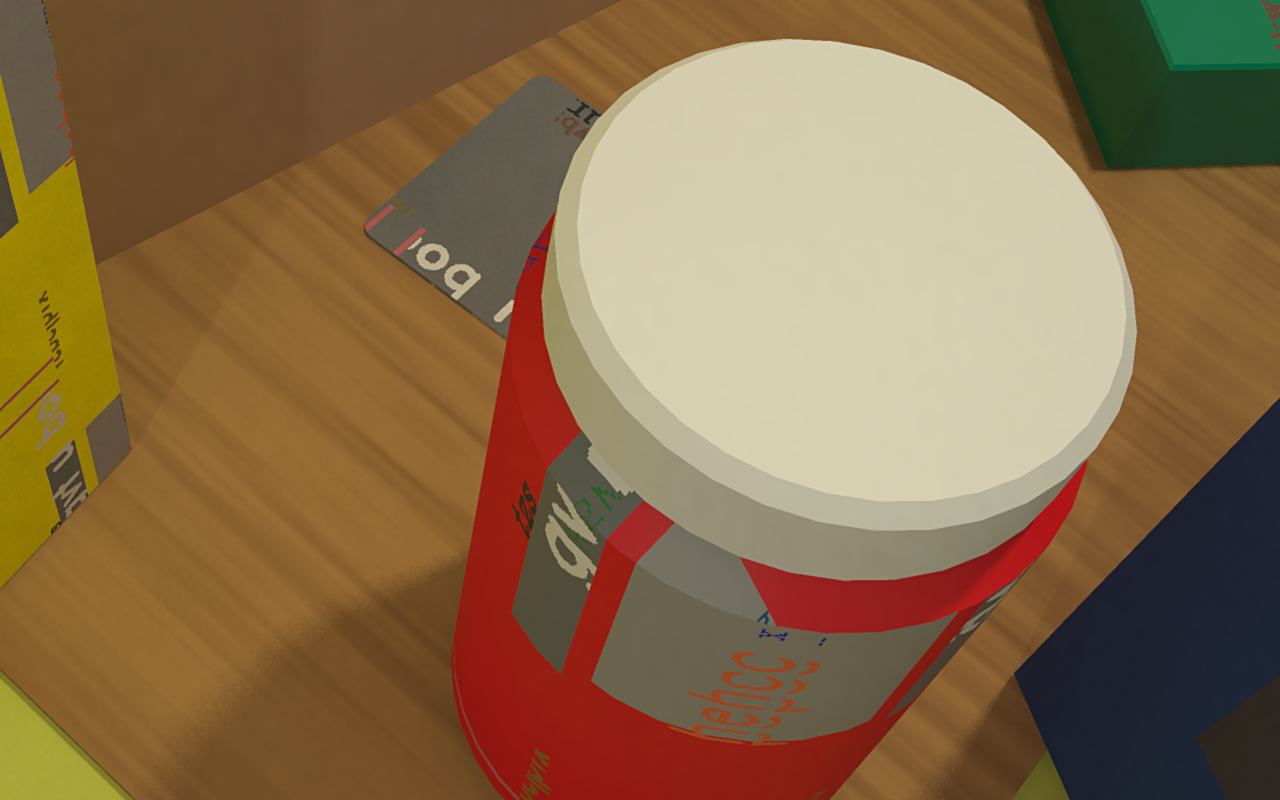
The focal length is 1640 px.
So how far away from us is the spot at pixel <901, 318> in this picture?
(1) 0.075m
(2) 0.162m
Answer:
(2)
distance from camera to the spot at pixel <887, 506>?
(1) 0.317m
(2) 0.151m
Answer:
(2)
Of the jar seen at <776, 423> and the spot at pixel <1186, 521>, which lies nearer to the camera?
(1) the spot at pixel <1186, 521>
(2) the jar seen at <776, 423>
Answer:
(2)
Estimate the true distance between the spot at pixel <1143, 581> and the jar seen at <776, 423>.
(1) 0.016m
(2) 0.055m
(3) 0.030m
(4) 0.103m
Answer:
(4)
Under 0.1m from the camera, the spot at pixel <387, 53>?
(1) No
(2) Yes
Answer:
(1)
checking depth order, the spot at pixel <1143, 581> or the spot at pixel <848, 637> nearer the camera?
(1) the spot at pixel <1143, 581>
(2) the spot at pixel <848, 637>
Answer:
(2)
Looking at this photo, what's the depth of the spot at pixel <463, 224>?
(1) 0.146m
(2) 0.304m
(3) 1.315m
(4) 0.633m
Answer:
(2)
